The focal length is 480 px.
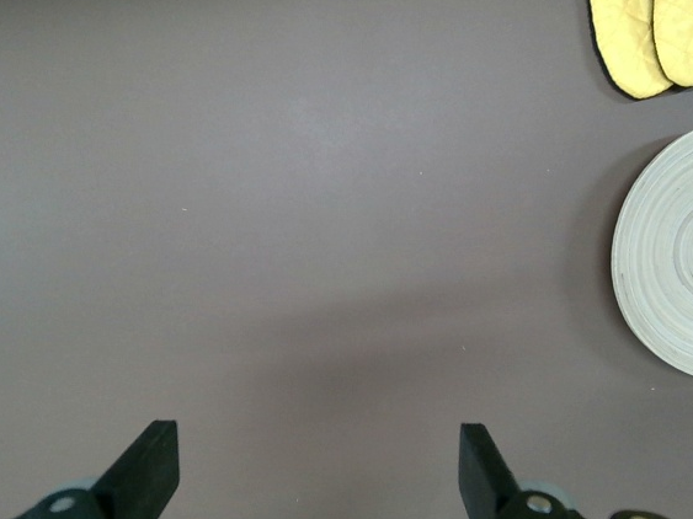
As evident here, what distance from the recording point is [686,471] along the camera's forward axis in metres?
0.587

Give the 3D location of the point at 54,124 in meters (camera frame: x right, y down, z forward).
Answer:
(-0.340, -0.157, 0.552)

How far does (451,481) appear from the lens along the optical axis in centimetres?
59.5

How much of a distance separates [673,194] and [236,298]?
511 millimetres

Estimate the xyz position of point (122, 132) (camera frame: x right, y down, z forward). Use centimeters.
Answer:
(-26.0, -14.8, 55.1)

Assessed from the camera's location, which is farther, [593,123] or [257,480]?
[257,480]

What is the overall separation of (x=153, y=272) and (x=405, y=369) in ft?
1.063

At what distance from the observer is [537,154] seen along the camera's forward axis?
0.545 meters

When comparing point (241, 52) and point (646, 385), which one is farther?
point (646, 385)

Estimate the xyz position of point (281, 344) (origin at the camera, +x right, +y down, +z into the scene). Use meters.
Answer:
(-0.078, 0.103, 0.576)

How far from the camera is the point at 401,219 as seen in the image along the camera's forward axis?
0.556m

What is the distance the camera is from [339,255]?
1.841 feet

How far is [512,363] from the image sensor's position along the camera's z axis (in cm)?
57.5

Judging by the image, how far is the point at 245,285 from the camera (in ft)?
1.859

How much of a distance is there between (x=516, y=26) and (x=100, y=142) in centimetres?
49.5

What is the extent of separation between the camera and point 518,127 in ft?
1.775

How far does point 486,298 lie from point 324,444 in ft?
0.880

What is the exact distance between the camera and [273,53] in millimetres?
536

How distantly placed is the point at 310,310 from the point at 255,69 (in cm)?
28.5

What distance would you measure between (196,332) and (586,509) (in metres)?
0.534
